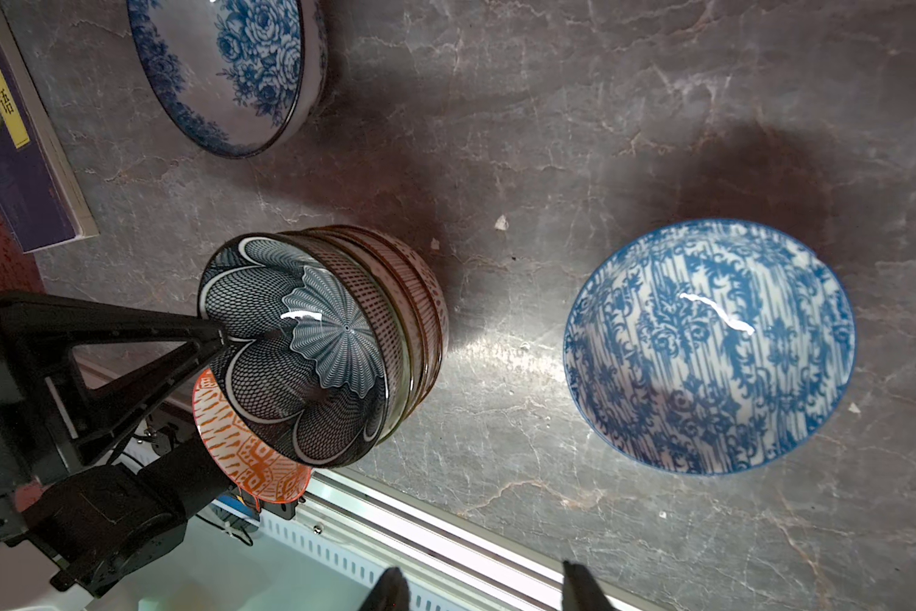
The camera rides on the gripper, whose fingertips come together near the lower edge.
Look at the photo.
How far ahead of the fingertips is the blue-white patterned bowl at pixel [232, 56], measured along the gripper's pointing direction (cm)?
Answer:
Only counting the approach direction, the blue-white patterned bowl at pixel [232, 56] is forward of the fingertip plane by 25 centimeters.
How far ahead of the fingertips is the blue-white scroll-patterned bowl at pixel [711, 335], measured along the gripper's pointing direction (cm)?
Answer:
Only counting the approach direction, the blue-white scroll-patterned bowl at pixel [711, 335] is forward of the fingertip plane by 15 centimeters.
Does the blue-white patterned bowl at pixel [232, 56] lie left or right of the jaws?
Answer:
The side of the gripper that the blue-white patterned bowl at pixel [232, 56] is on is the left.
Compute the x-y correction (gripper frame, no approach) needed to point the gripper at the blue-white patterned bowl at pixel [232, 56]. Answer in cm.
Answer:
The alignment correction needed for the blue-white patterned bowl at pixel [232, 56] in the gripper's frame is 16 centimeters to the left and 13 centimeters up.
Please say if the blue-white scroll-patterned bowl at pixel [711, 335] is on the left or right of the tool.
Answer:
From the hand's current position, the blue-white scroll-patterned bowl at pixel [711, 335] is to the right.
